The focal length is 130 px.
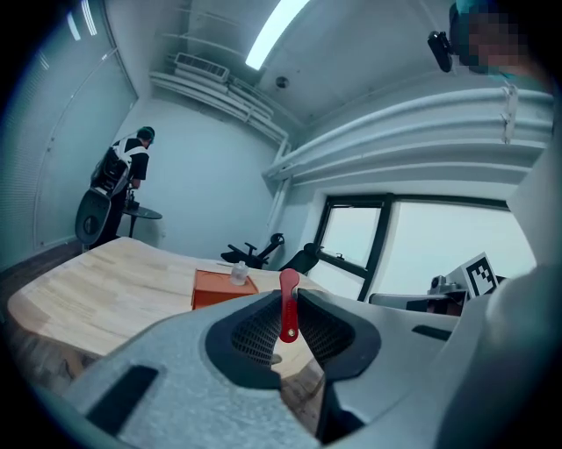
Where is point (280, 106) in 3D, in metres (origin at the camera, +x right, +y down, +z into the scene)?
(-0.079, -2.085, 1.884)

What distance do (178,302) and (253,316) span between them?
1.583 feet

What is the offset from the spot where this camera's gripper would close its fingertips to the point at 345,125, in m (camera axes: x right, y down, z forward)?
(0.504, -0.894, 0.807)

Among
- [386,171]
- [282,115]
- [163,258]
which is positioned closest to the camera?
[163,258]

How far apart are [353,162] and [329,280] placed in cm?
146.9

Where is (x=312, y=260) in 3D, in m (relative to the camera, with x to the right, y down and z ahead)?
(0.296, 0.396, 1.405)

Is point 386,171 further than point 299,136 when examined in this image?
No

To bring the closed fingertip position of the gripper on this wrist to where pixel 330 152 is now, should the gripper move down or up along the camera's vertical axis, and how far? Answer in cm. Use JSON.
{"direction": "up", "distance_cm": 84.7}

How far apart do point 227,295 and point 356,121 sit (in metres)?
1.39

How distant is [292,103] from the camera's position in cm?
193.8

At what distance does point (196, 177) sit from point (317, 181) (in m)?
1.96

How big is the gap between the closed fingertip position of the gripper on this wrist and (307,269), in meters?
1.28

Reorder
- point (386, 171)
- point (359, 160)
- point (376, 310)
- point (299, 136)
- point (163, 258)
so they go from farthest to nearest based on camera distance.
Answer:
point (299, 136), point (359, 160), point (386, 171), point (163, 258), point (376, 310)

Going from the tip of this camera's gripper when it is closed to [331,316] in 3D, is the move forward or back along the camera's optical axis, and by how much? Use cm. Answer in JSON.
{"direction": "back", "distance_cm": 4.3}

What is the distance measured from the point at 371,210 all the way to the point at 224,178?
2.31 metres

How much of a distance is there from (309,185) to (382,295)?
2054 millimetres

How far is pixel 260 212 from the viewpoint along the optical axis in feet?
8.42

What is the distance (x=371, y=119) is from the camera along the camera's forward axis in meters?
0.74

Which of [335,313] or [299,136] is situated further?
[299,136]

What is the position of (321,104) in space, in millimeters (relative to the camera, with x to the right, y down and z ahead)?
(636, -2082, 1794)

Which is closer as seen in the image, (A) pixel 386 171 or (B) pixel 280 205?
(A) pixel 386 171

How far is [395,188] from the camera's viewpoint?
1.09 meters

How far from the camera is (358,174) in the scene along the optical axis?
1.35 m

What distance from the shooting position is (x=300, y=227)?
1892 mm

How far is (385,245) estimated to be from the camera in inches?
45.54

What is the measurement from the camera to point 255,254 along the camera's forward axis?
2.33 metres

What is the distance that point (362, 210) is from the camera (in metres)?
1.52
